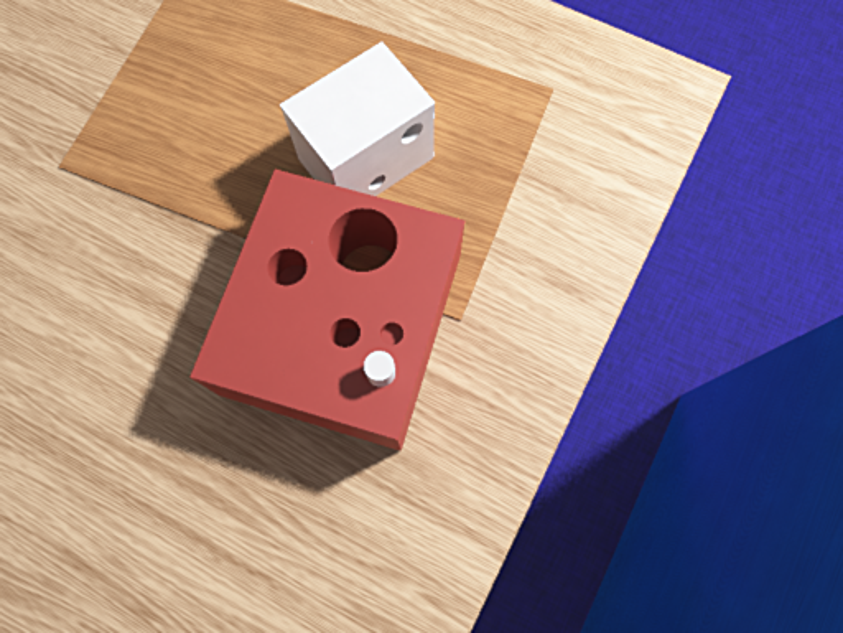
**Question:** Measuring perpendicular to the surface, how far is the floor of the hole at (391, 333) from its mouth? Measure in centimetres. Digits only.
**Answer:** 0.8

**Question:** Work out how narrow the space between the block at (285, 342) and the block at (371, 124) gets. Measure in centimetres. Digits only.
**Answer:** 0.6

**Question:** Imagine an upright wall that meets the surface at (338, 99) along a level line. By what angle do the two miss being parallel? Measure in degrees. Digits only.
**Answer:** 90

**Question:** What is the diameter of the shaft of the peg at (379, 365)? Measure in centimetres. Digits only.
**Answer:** 1.8

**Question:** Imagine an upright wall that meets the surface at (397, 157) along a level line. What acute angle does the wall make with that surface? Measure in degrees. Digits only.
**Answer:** 0

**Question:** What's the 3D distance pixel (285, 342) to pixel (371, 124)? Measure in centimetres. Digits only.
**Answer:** 16.4

